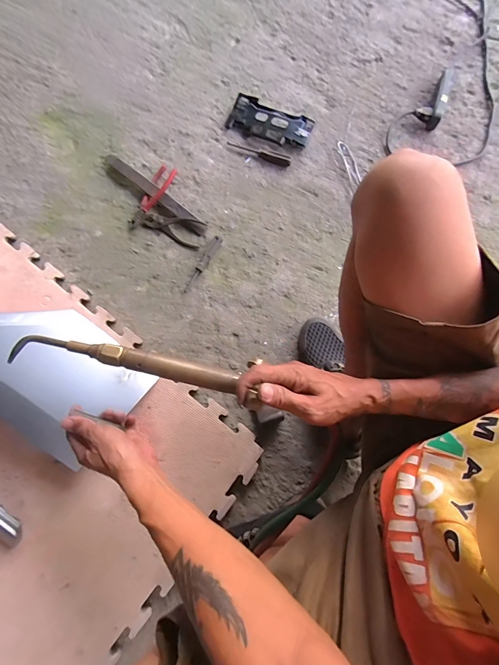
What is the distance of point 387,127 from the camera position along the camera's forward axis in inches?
31.57

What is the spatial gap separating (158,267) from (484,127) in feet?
2.90

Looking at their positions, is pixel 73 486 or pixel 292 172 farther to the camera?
pixel 292 172

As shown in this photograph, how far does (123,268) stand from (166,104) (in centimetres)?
45.2

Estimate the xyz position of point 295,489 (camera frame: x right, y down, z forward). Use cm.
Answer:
(9.1, 30.9, 63.7)

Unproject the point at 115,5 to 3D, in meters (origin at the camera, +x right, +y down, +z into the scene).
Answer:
(-0.376, -0.914, 0.906)

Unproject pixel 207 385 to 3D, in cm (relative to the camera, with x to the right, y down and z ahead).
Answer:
(-5.1, 6.4, 39.0)

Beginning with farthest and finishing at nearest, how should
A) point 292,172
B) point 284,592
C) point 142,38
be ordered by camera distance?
1. point 142,38
2. point 292,172
3. point 284,592

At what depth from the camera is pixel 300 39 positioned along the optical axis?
86.8cm

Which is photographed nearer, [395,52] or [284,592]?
[284,592]

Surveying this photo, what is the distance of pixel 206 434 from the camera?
2.099 ft

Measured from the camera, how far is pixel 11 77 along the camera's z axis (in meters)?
0.85

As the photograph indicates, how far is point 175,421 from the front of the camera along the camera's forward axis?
0.65 meters

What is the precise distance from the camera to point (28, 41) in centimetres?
87.6

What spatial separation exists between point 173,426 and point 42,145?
2.544ft

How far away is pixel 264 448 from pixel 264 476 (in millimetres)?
54

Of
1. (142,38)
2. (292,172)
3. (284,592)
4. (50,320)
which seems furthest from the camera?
(142,38)

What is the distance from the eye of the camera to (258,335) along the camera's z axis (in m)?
0.71

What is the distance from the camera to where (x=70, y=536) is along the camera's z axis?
0.61 meters

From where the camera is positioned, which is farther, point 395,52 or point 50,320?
point 395,52

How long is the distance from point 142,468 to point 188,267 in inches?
18.66

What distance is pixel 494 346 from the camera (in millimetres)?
338

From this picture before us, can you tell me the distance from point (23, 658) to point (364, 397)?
726 mm
